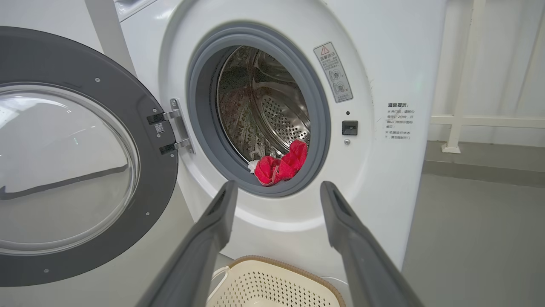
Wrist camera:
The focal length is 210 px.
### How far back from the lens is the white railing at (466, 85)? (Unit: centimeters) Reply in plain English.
The distance between the lens and the white railing at (466, 85) is 80.5 centimeters.

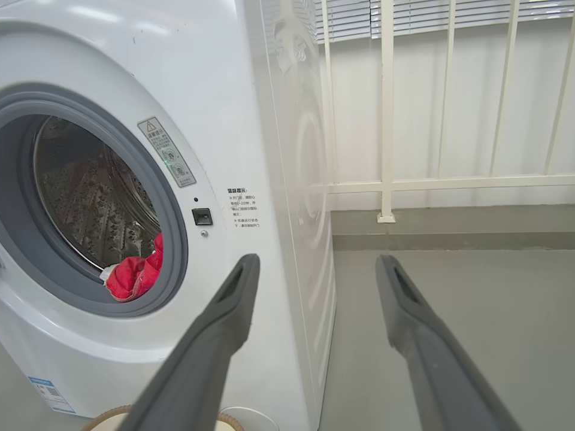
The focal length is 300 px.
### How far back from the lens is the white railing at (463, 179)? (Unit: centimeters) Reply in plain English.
The distance between the lens and the white railing at (463, 179) is 101.2 centimeters.

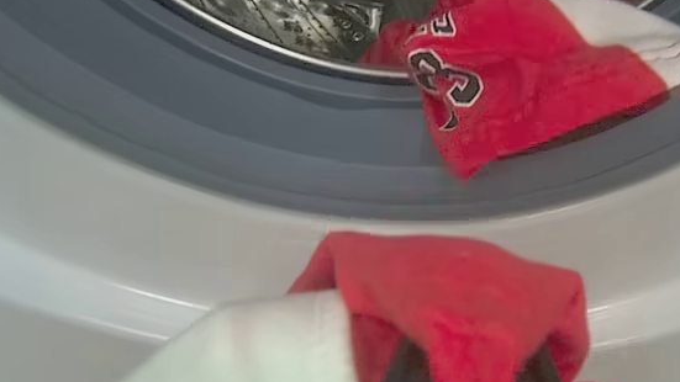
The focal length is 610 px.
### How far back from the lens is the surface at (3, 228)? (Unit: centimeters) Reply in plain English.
The distance between the lens and the surface at (3, 228) is 25.3 centimeters.

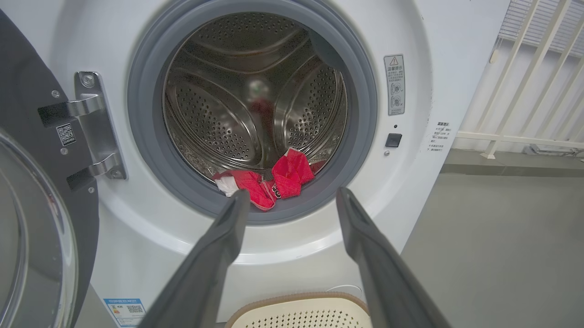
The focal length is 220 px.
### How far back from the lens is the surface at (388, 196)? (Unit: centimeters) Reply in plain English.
The distance between the lens and the surface at (388, 196) is 37.9 centimeters.

